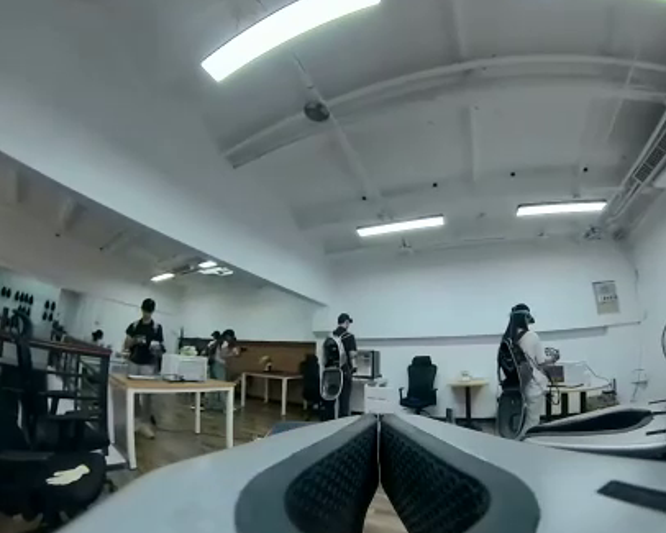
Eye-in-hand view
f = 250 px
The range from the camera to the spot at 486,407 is 298 centimeters.
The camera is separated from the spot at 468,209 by 328 centimeters.
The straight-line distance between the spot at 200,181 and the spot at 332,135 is 151 centimeters.
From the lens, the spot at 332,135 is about 264 centimeters away.
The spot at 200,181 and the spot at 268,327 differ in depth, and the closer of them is the spot at 200,181.
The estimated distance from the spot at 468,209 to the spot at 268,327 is 455 centimeters.
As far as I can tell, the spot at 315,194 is 362 centimeters from the camera.
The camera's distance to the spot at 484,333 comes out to 334 centimeters.
